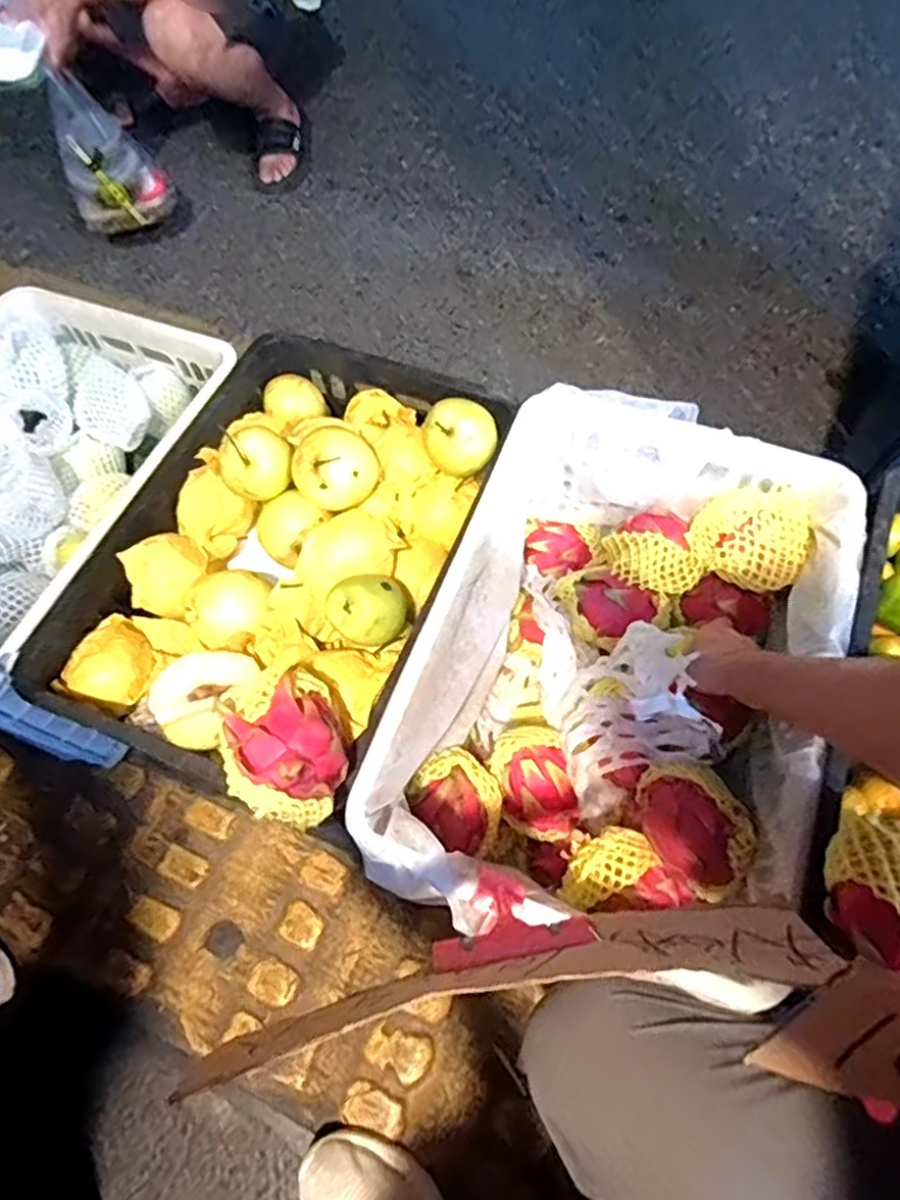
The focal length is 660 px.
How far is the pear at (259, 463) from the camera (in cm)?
68.4
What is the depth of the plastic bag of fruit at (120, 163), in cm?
129.9
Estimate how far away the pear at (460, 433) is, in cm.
68.4
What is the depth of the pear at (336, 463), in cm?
66.2
